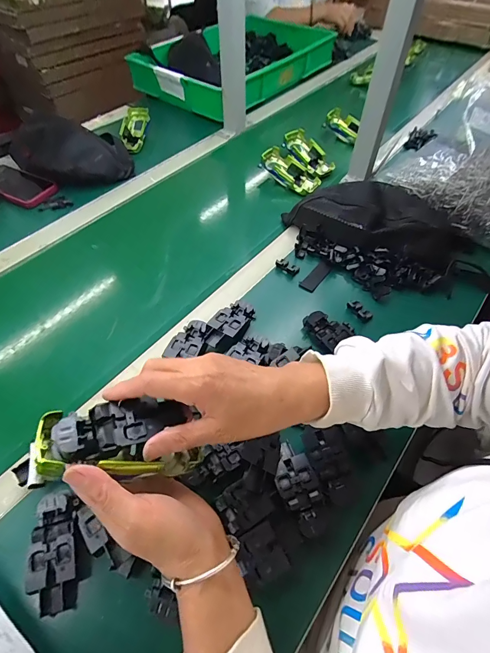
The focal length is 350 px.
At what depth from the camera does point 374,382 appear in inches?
11.69

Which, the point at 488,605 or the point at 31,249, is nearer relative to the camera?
the point at 488,605

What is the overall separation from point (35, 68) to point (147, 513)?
2.160 m

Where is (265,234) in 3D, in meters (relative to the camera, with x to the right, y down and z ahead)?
(0.040, -0.184, 0.695)

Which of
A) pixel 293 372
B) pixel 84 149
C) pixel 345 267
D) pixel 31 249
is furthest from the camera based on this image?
pixel 84 149

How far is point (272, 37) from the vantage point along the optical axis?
1.248 metres

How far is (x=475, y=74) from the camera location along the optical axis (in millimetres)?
994

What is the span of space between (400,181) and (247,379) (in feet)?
1.819

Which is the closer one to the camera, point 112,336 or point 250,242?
point 112,336

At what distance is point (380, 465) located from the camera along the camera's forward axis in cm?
37.6

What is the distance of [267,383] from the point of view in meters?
0.288

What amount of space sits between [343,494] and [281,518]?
0.073 m

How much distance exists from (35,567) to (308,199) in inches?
24.02

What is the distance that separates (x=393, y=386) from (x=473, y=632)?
167mm

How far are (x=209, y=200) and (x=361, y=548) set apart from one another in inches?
37.14

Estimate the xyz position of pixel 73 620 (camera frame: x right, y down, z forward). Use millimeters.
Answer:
(-158, 272, 320)

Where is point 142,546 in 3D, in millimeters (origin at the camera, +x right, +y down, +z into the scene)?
(-71, 154, 241)

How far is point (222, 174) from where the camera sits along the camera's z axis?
958 millimetres

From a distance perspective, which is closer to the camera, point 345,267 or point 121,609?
point 121,609

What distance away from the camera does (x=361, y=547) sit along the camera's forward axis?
0.370 meters

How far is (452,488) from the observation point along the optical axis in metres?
0.277

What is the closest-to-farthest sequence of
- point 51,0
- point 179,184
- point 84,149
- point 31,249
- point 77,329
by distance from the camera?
point 77,329, point 31,249, point 84,149, point 179,184, point 51,0

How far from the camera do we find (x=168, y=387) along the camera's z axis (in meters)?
0.267
